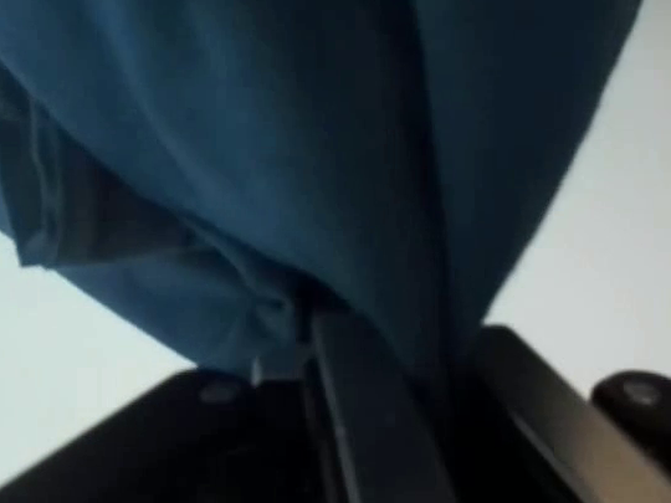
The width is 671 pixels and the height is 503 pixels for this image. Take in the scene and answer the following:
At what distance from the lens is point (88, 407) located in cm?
109.8

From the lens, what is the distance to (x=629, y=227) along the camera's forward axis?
4.046 feet

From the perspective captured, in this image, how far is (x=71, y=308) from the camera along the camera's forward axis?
1137 millimetres

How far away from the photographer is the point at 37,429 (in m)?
1.085

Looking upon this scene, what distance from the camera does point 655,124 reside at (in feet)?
4.183

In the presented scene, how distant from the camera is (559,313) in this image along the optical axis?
1193 millimetres

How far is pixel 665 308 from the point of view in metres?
1.198

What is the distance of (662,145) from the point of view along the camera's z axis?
4.157 ft

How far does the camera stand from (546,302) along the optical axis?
47.17 inches
